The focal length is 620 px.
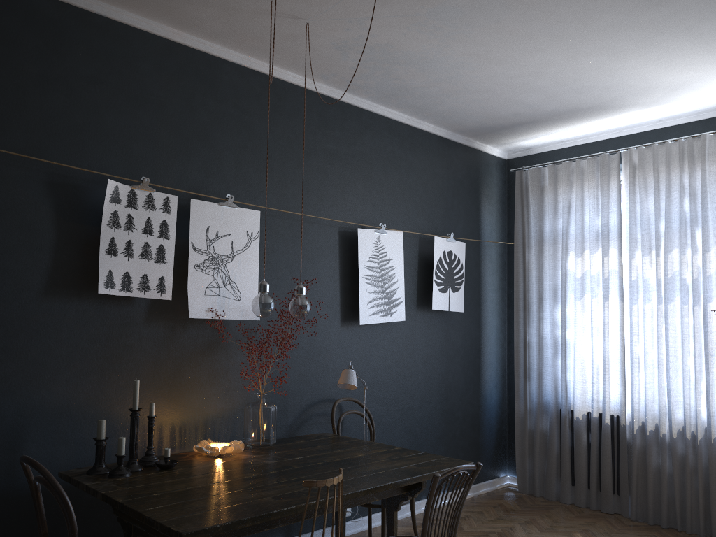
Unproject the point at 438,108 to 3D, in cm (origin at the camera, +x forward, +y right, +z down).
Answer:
(456, 59, -125)

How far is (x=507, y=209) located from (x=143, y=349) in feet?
12.0

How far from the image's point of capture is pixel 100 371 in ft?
10.1

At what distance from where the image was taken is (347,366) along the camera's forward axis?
4234 mm

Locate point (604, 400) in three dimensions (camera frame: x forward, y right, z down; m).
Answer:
(4.75, 1.89, 0.93)

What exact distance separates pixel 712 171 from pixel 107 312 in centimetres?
403

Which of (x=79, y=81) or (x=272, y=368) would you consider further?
(x=272, y=368)

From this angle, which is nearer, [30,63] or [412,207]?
[30,63]

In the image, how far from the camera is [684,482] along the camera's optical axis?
434 cm

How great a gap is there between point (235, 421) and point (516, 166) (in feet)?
11.5

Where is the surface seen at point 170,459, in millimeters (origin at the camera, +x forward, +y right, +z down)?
(3069, -926, 894)

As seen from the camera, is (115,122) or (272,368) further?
(272,368)

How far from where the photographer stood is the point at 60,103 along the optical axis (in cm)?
299

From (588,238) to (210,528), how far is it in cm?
392

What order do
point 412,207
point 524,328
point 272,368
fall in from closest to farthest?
point 272,368 < point 412,207 < point 524,328

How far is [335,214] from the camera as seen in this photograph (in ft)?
13.8

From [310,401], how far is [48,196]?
6.47ft

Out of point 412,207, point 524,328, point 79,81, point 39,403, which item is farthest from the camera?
point 524,328

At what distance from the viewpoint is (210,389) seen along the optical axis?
3491 millimetres

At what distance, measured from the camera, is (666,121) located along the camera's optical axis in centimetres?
472

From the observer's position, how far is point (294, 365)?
154 inches

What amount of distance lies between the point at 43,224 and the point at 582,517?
410 cm

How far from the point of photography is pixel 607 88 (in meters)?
4.14
